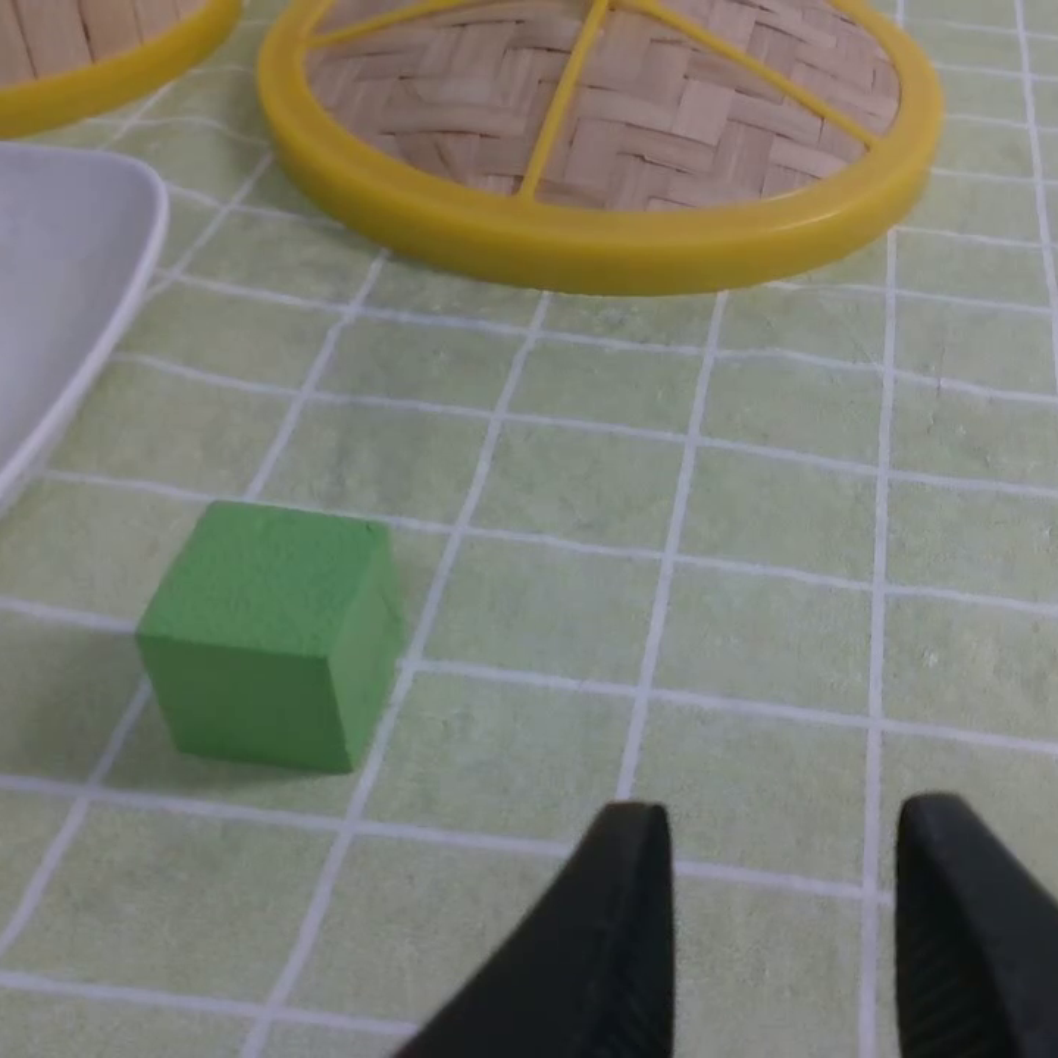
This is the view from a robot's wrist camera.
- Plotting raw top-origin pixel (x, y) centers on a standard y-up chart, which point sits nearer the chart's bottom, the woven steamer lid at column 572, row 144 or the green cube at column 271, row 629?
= the woven steamer lid
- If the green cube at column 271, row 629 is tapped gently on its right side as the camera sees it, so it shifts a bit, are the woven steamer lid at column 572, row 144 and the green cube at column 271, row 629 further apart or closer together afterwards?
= further apart
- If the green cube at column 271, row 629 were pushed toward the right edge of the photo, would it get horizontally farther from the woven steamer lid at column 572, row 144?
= no
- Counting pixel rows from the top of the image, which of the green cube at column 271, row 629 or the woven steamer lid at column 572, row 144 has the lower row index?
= the woven steamer lid
